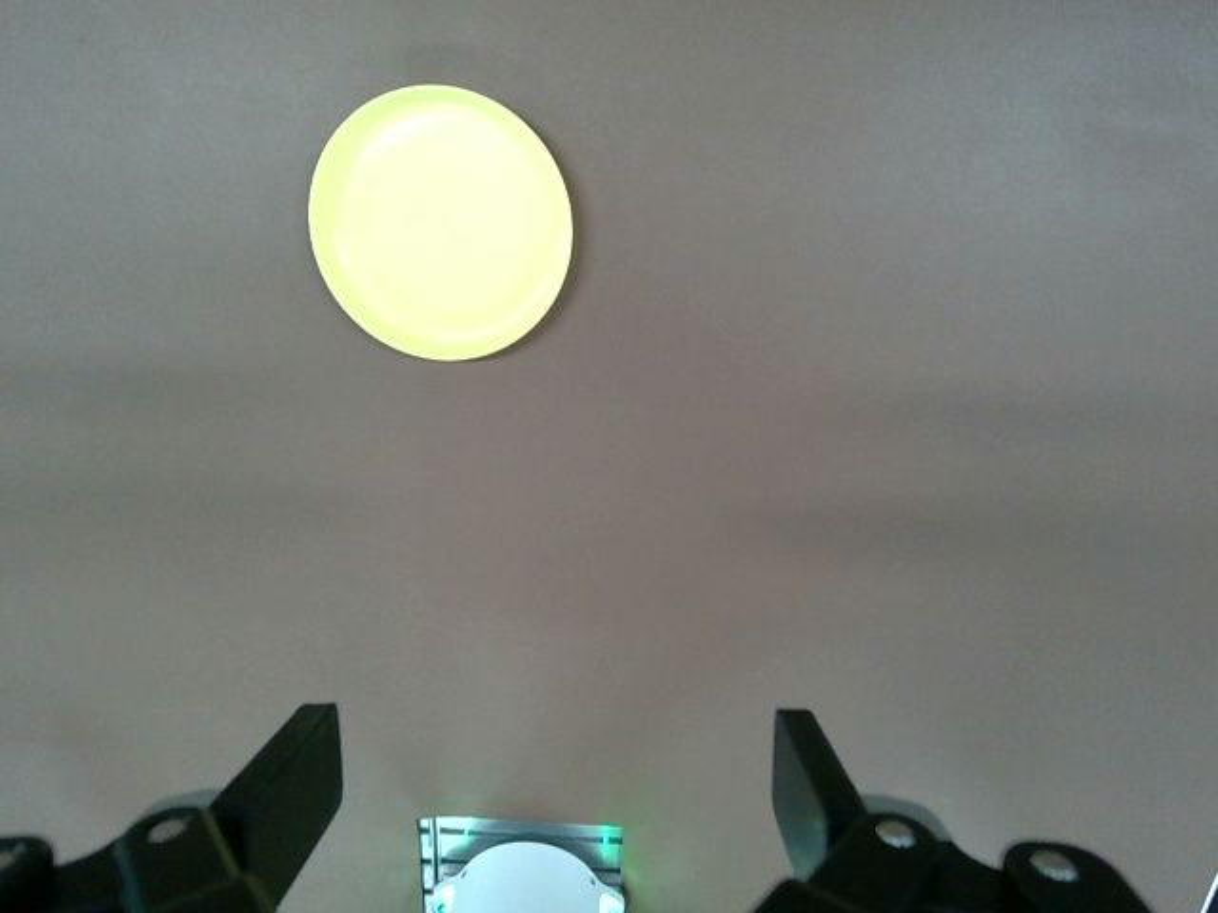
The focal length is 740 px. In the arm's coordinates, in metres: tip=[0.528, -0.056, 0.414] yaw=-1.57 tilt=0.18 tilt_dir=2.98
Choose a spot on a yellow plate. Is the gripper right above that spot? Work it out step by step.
Yellow plate: pixel (438, 194)
Where the gripper would land: (610, 379)
Error right in the image: about -0.120 m
Error up in the image: about 0.135 m
Image right, in the arm's axes = (cos(yaw), sin(yaw)) = (cos(-1.57), sin(-1.57)) = (0.001, -1.000)
Image up, in the arm's axes = (-sin(yaw), cos(yaw)) = (1.000, 0.001)
Move = error right * image right + error up * image up = -0.120 * (0.001, -1.000) + 0.135 * (1.000, 0.001) = (0.135, 0.120) m
Target = tip + move = (0.528, -0.056) + (0.135, 0.120) = (0.663, 0.064) m
Distance to move = sqrt(0.135^2 + 0.120^2) = 0.181 m
Lined up (within 0.02 m)? 0.181 >= 0.02, so no
